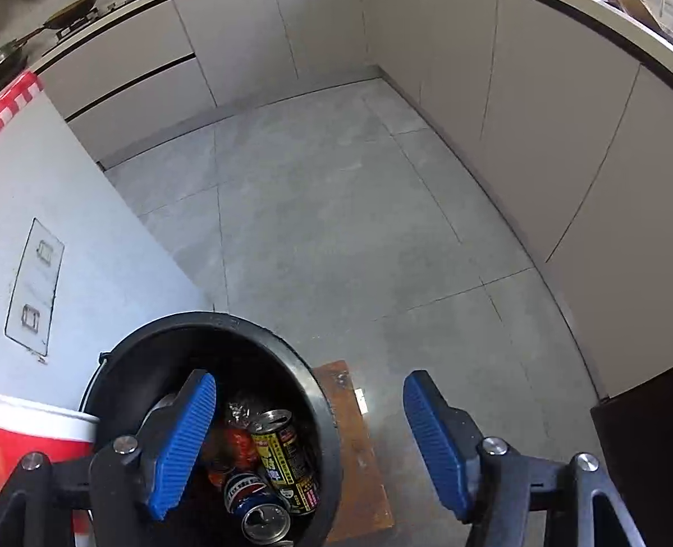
Input: Measure how much further back the surface at (324, 73) is relative to the surface at (442, 219).
[A] 431 mm
[B] 707 mm
[C] 263 mm
Output: [A]
Input: Give the depth of the brown mat near (361, 467) relative to the camera.
[A] 402 mm
[B] 693 mm
Output: [A]
Input: i need the depth for the surface at (546, 264)
[A] 893 mm
[B] 586 mm
[C] 385 mm
[D] 1360 mm
Output: [A]
Input: I'd like to know which is nearer the camera: the surface at (312, 331) or the surface at (254, 41).
[A] the surface at (254, 41)
[B] the surface at (312, 331)
Output: [B]
Input: Using depth, how far is the surface at (584, 442) from the brown mat near (361, 467)?
[A] 750 mm
[B] 416 mm
[C] 231 mm
[D] 1354 mm
Output: [A]
